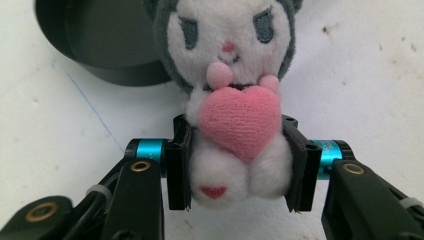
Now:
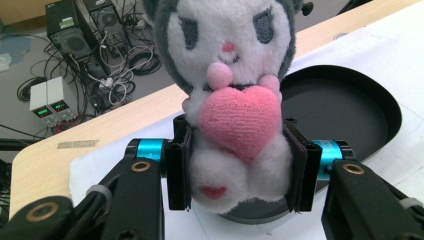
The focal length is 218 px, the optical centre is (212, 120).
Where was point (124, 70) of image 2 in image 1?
out of view
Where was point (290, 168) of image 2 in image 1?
on the gripper
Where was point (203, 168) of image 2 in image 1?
moved
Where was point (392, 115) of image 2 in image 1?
out of view
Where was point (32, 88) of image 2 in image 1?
out of view
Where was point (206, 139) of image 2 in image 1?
on the gripper
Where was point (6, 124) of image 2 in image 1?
out of view
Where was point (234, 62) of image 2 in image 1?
moved
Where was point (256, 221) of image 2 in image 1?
[153, 73]
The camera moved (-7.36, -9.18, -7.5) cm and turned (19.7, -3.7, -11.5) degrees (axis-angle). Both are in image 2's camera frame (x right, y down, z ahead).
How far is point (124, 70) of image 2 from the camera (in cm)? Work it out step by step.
Same point in image 1: out of view, so can't triangulate
Depth ~ 143.1 cm
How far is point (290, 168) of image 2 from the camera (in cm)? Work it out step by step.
Same point in image 1: it moves with the camera, so can't triangulate
Depth ~ 7.3 cm
